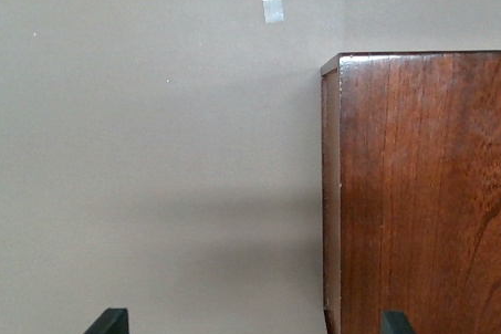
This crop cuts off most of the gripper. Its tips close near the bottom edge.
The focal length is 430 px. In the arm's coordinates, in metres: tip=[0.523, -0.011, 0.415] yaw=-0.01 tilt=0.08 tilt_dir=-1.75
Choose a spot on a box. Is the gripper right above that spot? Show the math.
Box: at (479, 221)
Spot straight below the gripper: (280, 152)
Error right in the image ≈ 0.179 m
Error up in the image ≈ -0.032 m
Image right, in the arm's axes = (cos(yaw), sin(yaw)) = (cos(-0.01), sin(-0.01)) = (1.000, -0.010)
Image up, in the arm's axes = (-sin(yaw), cos(yaw)) = (0.010, 1.000)
Move = error right × image right + error up × image up = 0.179 × (1.000, -0.010) + (-0.032) × (0.010, 1.000) = (0.179, -0.034) m
Target = tip + move = (0.523, -0.011) + (0.179, -0.034) = (0.702, -0.045) m
Distance to move = √(0.179² + (-0.034)²) = 0.182 m
Lined up (within 0.02 m)? 0.182 ≥ 0.02, so no
